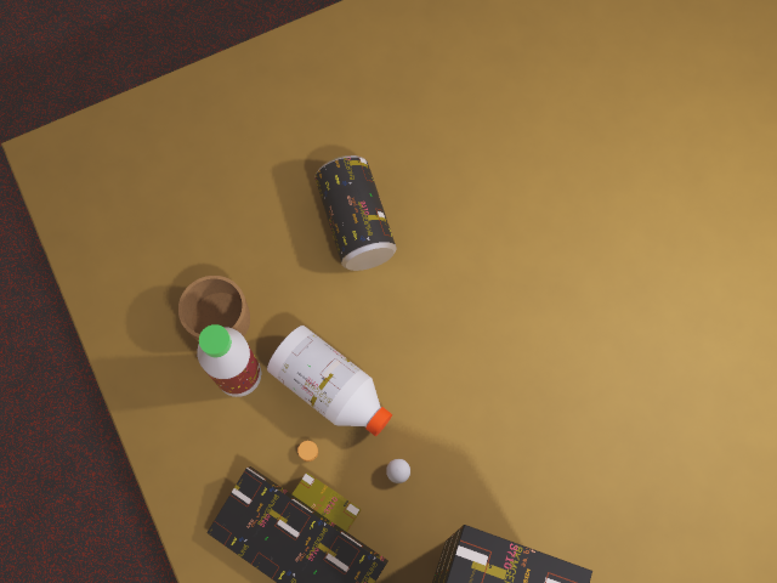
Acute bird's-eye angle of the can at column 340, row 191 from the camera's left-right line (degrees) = 73
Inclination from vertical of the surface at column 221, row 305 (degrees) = 90
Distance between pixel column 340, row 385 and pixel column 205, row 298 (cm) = 21
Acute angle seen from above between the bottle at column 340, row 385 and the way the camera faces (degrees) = 52
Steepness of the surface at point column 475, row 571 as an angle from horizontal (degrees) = 0
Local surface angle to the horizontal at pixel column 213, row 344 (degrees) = 0
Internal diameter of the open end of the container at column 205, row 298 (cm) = 7
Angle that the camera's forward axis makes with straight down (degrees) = 19
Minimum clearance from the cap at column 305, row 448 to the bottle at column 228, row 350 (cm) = 8
